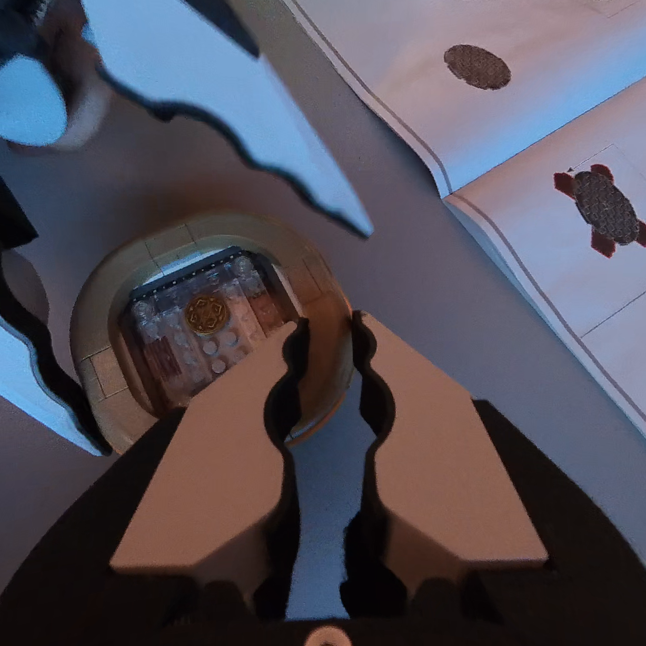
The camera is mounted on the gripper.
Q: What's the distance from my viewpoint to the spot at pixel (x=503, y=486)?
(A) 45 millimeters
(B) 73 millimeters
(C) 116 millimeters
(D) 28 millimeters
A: B
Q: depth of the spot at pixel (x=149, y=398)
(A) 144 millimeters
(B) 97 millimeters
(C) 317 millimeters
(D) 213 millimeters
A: A
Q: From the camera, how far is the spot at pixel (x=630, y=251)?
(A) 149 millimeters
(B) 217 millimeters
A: B
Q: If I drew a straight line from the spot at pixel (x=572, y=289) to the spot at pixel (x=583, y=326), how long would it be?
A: 20 millimeters.
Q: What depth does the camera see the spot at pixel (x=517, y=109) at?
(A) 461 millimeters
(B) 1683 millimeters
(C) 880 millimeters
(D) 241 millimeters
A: D
